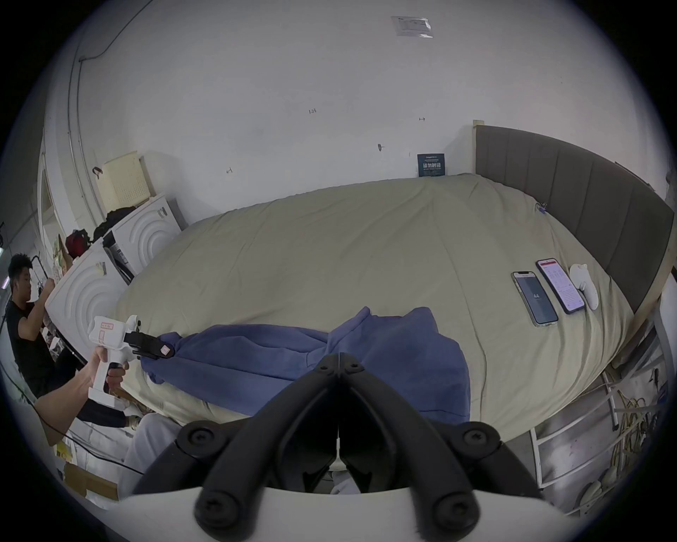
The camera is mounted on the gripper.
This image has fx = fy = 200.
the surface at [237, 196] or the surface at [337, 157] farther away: the surface at [237, 196]
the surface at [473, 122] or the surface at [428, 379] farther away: the surface at [473, 122]
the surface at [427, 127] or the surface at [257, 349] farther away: the surface at [427, 127]
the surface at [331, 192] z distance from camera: 100.9 cm
